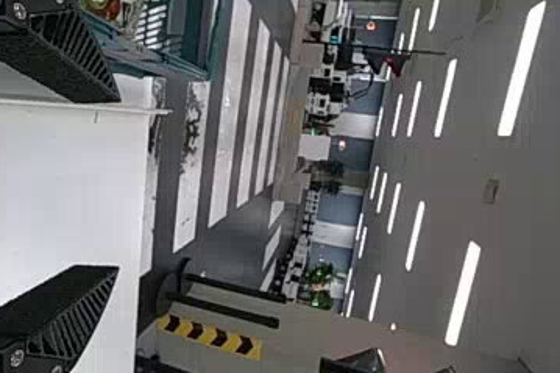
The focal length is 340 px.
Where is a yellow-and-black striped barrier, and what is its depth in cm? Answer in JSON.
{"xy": [237, 345], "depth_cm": 239.5}
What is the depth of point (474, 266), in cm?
354.3
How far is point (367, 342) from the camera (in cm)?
259.1
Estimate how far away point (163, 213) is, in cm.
234.1
